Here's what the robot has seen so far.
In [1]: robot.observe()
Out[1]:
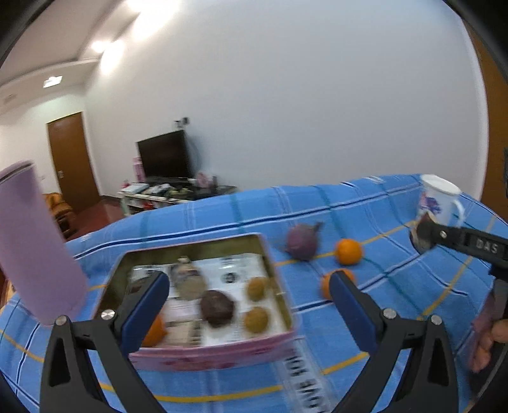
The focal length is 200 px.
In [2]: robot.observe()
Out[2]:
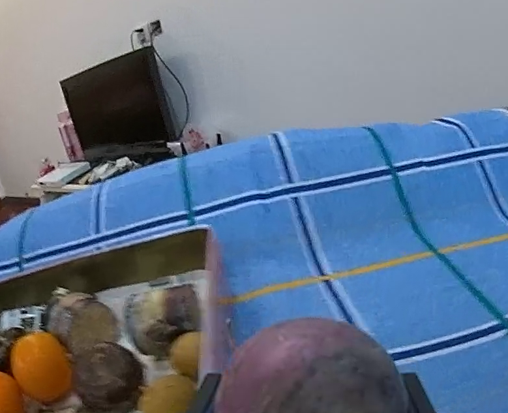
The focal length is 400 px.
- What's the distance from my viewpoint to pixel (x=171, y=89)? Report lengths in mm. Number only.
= 1756
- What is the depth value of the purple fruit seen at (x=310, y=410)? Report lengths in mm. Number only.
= 72
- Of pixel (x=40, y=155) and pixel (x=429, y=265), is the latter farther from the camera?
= no
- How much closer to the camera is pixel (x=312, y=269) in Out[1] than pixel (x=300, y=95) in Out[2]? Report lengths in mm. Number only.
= 1183
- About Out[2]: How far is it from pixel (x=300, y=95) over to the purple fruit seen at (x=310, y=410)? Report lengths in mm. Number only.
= 1434
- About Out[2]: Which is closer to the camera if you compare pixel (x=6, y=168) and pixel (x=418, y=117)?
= pixel (x=418, y=117)
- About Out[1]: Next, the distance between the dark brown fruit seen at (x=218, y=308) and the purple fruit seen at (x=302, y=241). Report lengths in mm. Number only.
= 133
